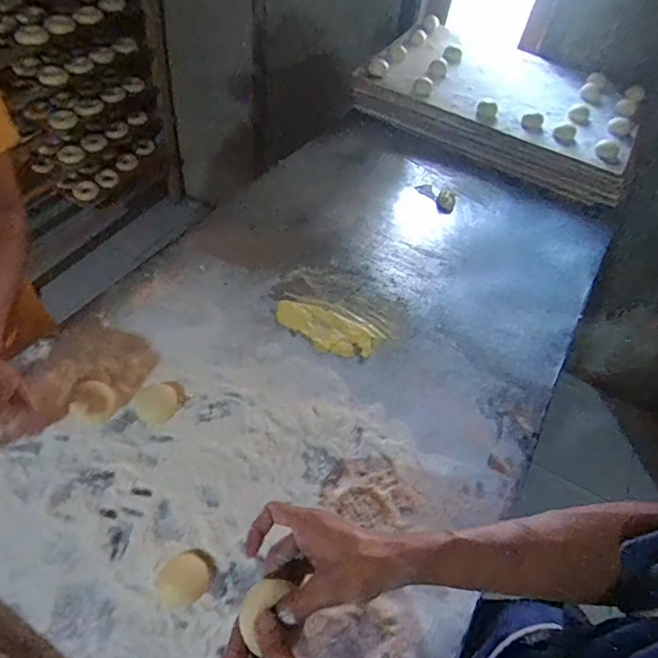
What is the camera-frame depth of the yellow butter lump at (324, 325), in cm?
71.4
